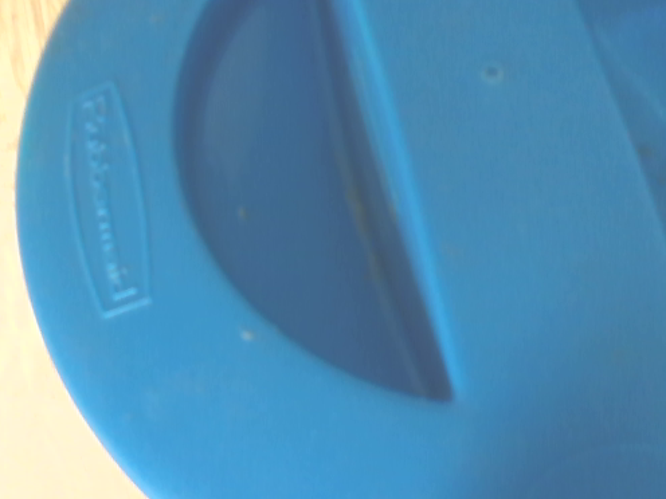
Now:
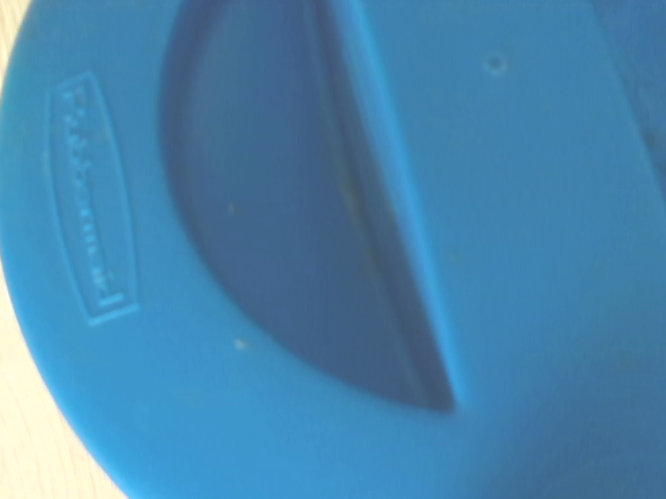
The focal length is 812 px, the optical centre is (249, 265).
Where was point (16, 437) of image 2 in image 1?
[73, 477]
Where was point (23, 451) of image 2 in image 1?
[79, 491]
